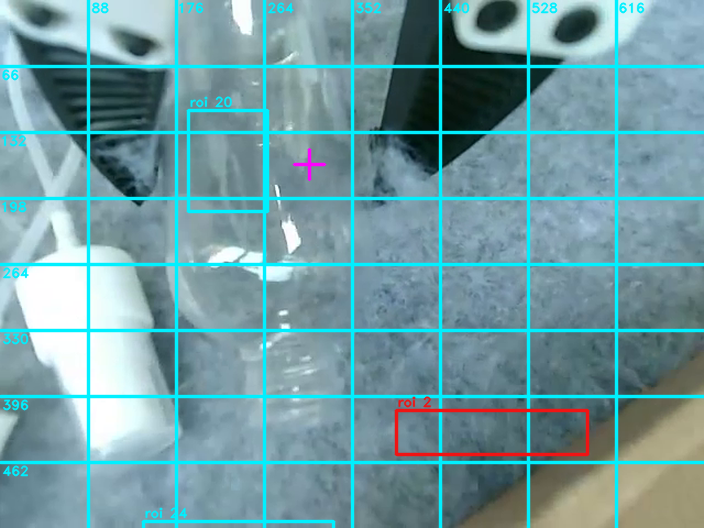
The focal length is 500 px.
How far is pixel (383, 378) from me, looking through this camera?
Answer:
4.7 inches
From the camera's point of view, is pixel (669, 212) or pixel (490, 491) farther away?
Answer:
pixel (669, 212)
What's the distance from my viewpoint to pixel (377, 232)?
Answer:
5.3 inches
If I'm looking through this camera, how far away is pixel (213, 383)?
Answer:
4.6 inches
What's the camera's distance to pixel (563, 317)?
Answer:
5.0 inches
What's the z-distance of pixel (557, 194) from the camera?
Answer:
5.6 inches
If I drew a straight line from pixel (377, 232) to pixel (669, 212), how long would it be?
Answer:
3.3 inches
